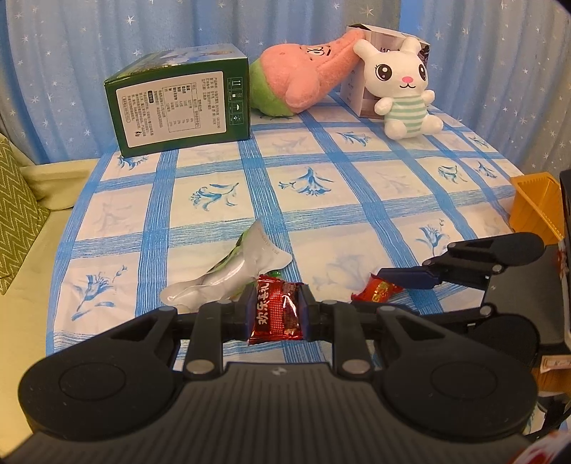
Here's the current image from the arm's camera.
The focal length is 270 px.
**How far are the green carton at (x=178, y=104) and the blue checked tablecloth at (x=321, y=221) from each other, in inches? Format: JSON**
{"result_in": 9.6}

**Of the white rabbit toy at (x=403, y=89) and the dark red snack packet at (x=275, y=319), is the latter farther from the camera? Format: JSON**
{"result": false}

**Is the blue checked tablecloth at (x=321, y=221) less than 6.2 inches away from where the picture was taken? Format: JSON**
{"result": false}

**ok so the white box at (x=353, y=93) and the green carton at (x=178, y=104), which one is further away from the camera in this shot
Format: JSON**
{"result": "white box"}

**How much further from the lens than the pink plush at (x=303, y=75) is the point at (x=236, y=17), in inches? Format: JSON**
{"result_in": 5.5}

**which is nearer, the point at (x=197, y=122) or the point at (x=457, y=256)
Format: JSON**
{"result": "point at (x=457, y=256)"}

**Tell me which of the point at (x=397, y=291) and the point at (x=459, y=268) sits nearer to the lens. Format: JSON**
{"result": "point at (x=459, y=268)"}

